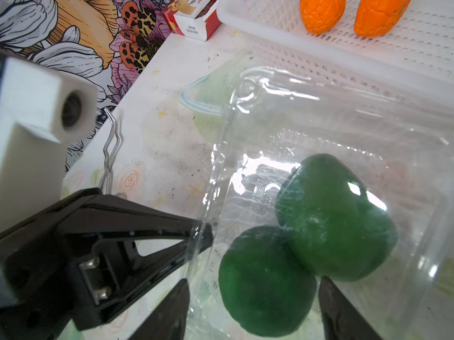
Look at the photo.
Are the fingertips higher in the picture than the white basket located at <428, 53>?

no

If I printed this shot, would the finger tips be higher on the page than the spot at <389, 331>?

yes

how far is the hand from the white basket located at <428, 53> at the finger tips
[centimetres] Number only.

33.1

